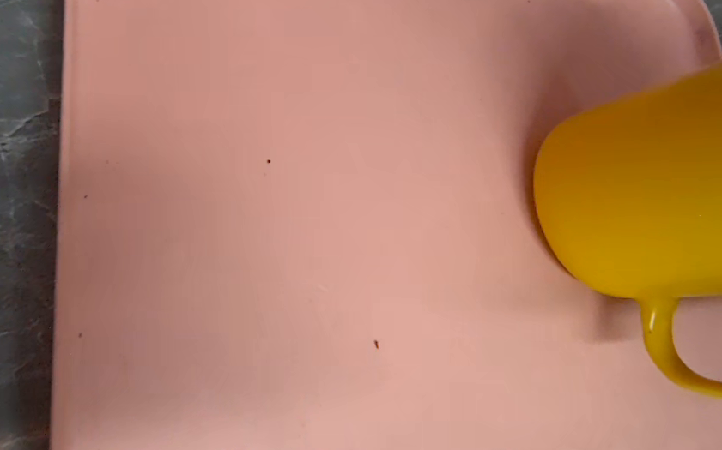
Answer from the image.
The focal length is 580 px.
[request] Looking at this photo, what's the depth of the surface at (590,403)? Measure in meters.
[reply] 0.30 metres.
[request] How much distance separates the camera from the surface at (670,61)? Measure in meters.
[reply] 0.40 metres.
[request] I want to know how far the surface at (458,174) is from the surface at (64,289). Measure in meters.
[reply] 0.18 metres.
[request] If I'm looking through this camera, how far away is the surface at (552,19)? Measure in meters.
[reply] 0.34 metres.
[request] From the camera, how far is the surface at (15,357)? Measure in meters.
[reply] 0.16 metres.
